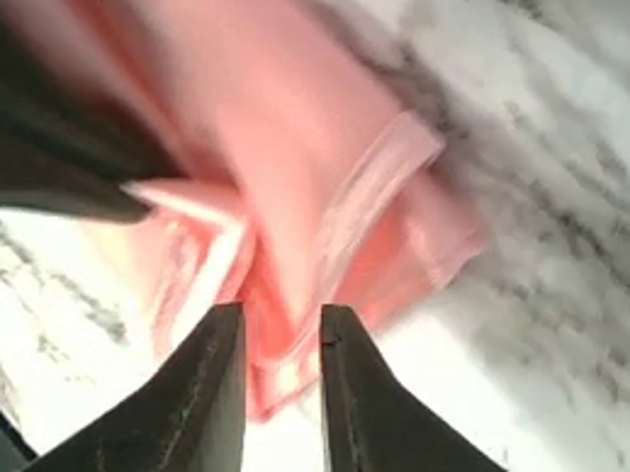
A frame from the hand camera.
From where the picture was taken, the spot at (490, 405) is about 7.3 inches away.
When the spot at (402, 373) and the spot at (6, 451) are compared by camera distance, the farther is the spot at (6, 451).
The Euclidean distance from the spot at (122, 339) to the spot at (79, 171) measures 4.1 inches.
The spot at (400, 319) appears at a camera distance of 7.5 inches.
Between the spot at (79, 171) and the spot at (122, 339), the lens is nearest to the spot at (79, 171).
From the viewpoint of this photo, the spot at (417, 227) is 6.4 inches away.
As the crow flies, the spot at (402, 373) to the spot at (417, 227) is 1.8 inches.
